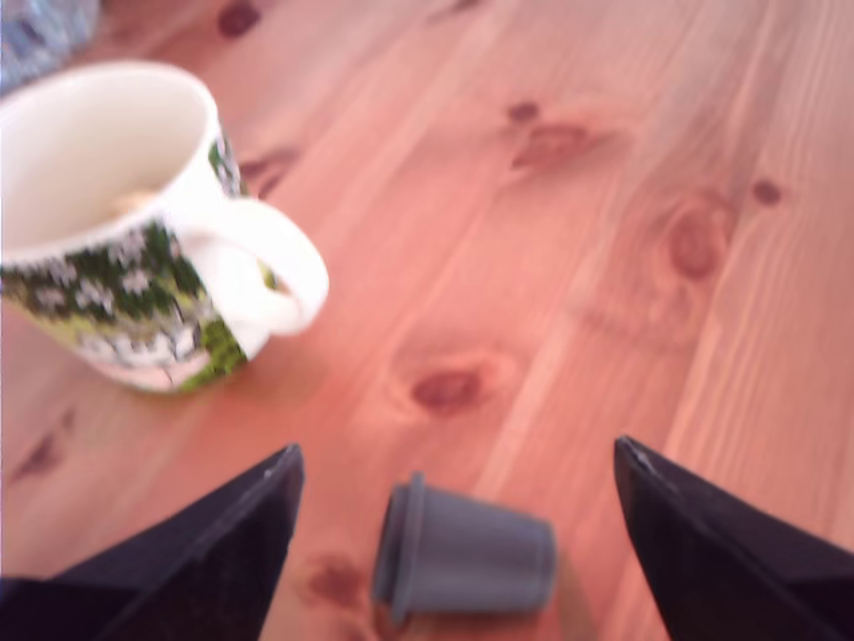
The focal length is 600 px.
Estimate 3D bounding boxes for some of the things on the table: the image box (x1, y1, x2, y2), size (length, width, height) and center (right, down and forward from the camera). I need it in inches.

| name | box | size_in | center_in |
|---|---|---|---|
| gray plastic cup | [372, 473, 556, 624] | [1.7, 1.2, 1.1] | [0.4, 2.5, 6.1] |

